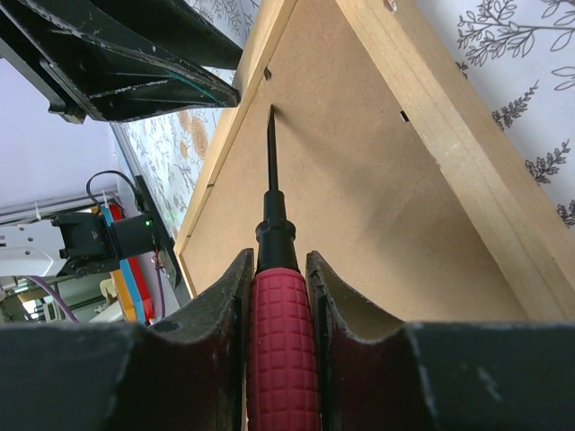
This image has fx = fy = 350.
### the depth at the surface at (x=192, y=329) (millimetres)?
72 mm

### the depth at the surface at (x=242, y=358) (millimetres)?
95 mm

### the depth at the surface at (x=545, y=103) (millimetres)?
96 mm

